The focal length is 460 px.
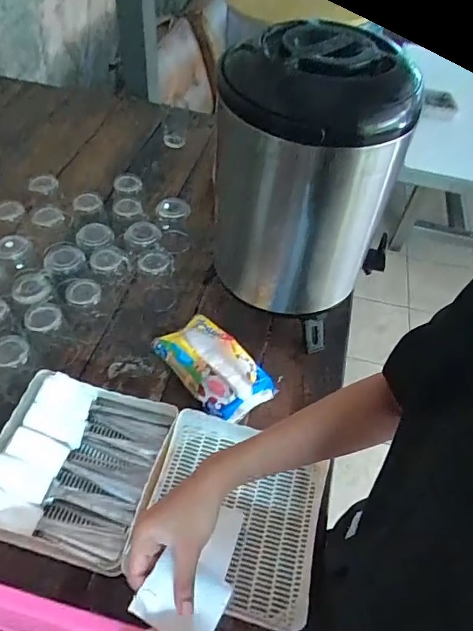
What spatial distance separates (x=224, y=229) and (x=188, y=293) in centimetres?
13.3

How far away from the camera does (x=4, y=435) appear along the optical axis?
1.935 ft

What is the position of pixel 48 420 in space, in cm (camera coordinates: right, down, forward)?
(-25.2, 14.1, 62.2)

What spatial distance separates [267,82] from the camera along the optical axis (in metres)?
0.505

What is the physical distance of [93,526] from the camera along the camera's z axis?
22.65 inches

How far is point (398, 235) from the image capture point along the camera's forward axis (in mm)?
1849

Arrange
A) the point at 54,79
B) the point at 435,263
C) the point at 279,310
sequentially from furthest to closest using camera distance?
the point at 435,263 > the point at 54,79 > the point at 279,310

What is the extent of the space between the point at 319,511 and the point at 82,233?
56.0 centimetres

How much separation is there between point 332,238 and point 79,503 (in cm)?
47.5

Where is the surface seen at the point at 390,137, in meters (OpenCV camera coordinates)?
(0.175, -0.202, 0.524)

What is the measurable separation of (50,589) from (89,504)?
0.327 ft

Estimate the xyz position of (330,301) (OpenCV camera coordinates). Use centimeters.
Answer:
(14.6, -2.1, 71.7)

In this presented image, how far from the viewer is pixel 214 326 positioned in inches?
29.12

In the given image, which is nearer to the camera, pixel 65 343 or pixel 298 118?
pixel 298 118

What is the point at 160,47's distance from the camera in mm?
1603

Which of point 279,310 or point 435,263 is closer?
point 279,310

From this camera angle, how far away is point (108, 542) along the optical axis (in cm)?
56.5

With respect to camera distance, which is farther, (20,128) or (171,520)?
(20,128)

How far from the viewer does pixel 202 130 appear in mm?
1143

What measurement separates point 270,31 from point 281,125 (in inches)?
5.68

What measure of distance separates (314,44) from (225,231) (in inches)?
13.99

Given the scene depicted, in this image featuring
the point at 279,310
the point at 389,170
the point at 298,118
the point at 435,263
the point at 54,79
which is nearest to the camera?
the point at 298,118

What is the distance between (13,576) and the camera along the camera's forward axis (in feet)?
1.811
